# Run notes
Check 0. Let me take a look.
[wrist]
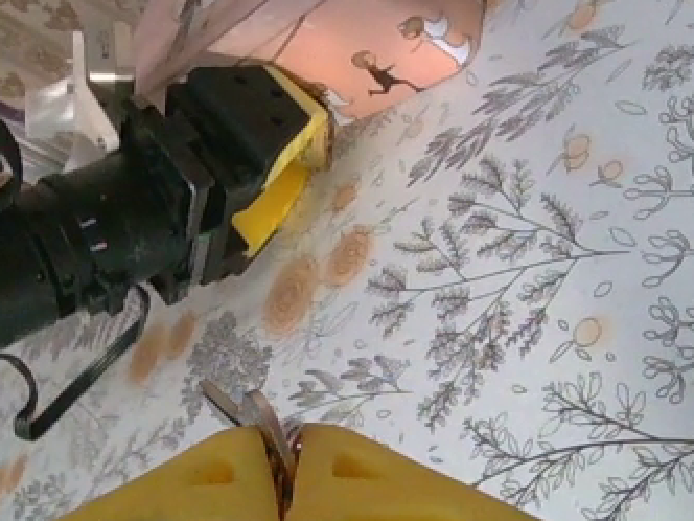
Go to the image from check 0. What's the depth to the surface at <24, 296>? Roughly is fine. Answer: In camera coordinates, the surface at <24, 296> has a depth of 0.30m.
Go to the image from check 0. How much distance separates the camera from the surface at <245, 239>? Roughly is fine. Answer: The distance from the camera to the surface at <245, 239> is 0.39m.
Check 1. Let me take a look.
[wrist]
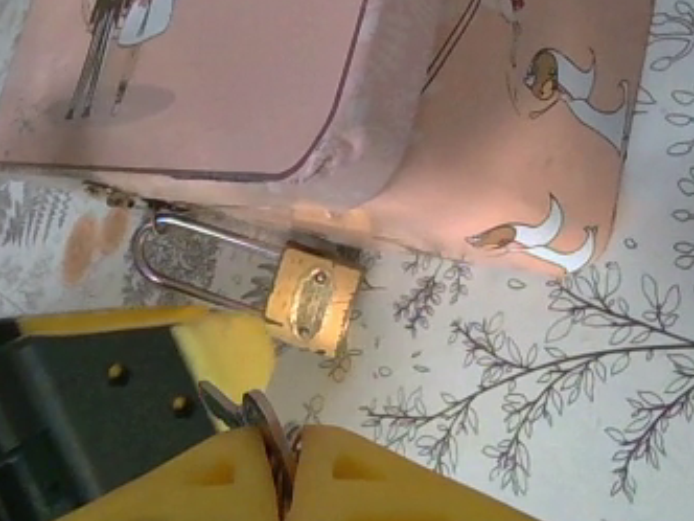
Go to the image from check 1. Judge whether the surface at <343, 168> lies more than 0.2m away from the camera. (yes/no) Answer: No.
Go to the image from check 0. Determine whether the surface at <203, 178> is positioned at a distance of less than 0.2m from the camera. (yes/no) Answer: No.
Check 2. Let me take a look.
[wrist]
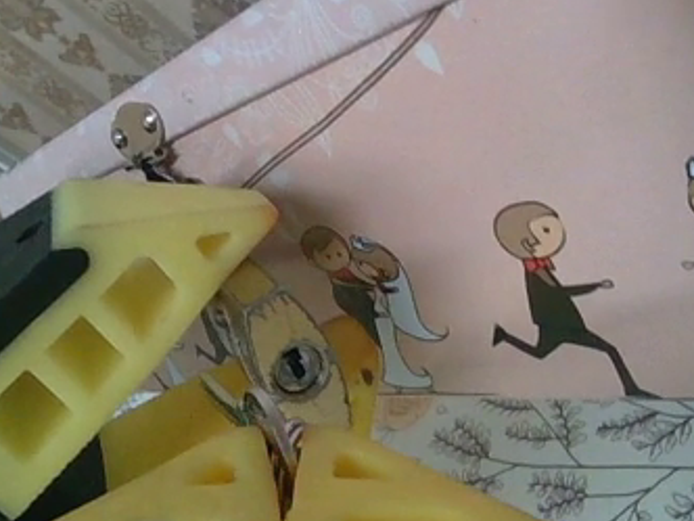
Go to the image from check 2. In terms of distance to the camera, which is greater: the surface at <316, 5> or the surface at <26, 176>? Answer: Comparing how far the surface at <316, 5> and the surface at <26, 176> are from the camera, the farther is the surface at <26, 176>.
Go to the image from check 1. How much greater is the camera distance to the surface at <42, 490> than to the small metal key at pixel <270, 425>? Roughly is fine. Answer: Compared with the small metal key at pixel <270, 425>, the surface at <42, 490> is farther from the lens by 0.09m.
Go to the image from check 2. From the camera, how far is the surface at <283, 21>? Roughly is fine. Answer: The camera is separated from the surface at <283, 21> by 0.13m.
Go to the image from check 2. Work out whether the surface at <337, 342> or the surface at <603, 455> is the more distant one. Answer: Between the surface at <337, 342> and the surface at <603, 455>, the one lying at greater depth is the surface at <603, 455>.
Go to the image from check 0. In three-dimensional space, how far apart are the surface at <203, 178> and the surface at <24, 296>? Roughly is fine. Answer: The real-world distance between the surface at <203, 178> and the surface at <24, 296> is approximately 0.08m.
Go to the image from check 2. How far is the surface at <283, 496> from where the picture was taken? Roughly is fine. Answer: The distance from the camera to the surface at <283, 496> is 0.08m.
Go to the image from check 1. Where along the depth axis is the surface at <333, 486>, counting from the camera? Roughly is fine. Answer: The distance between the lens and the surface at <333, 486> is 0.08m.
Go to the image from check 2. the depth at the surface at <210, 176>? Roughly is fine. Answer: The camera sees the surface at <210, 176> at a depth of 0.17m.
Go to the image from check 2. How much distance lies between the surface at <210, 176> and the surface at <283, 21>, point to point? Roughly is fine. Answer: As the crow flies, the surface at <210, 176> to the surface at <283, 21> is 0.05m.
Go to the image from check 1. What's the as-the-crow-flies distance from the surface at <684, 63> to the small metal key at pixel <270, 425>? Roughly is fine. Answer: In the real scene, the surface at <684, 63> and the small metal key at pixel <270, 425> are separated by 0.15m, point to point.
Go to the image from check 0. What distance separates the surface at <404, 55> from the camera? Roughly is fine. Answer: In camera coordinates, the surface at <404, 55> has a depth of 0.36m.
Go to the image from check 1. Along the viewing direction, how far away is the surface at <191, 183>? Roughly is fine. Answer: The camera sees the surface at <191, 183> at a depth of 0.18m.
